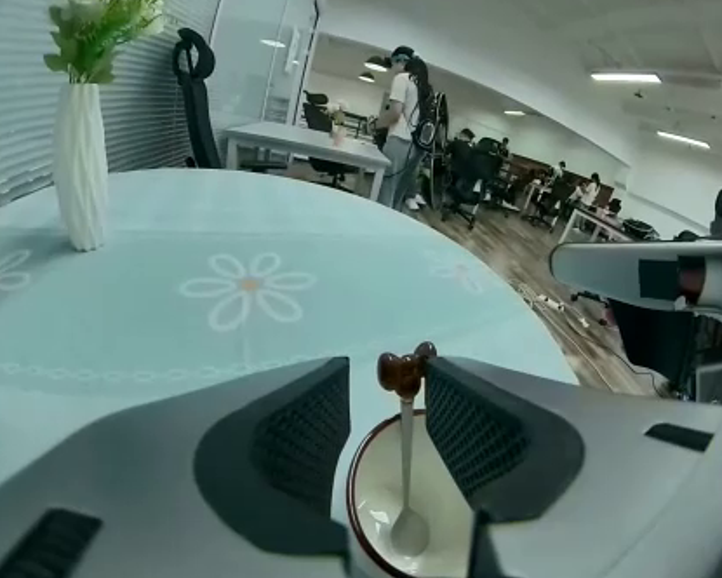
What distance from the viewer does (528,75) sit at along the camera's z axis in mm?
3033

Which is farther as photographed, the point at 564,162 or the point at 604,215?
the point at 564,162

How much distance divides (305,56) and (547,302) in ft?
13.631

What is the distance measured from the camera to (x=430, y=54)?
2946 millimetres

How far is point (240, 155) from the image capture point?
4.568ft

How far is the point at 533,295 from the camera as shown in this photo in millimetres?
2063

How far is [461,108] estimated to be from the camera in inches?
158.04

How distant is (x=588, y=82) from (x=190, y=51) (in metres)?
6.310

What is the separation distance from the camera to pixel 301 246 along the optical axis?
1.361 ft

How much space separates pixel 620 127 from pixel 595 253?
290.50 inches

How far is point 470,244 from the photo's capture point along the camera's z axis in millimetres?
2730

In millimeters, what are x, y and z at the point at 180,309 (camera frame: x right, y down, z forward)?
(-187, 27, 255)

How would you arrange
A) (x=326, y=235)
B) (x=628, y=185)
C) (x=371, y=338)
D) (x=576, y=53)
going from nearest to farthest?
(x=371, y=338)
(x=326, y=235)
(x=576, y=53)
(x=628, y=185)

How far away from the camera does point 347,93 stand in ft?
13.471

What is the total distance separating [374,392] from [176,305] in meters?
0.217

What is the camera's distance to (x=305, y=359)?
9.90 inches

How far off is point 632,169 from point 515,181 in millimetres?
3127

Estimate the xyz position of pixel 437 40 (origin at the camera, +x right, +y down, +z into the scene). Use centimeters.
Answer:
(110.7, -377.2, 278.1)

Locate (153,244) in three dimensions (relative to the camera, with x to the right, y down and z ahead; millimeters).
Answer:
(-290, -48, 321)

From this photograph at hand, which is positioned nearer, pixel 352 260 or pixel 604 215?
pixel 352 260

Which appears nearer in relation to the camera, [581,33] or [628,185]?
[581,33]

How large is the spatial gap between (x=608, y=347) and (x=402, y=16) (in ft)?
15.904

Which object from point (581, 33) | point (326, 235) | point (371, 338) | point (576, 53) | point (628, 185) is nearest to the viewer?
point (371, 338)
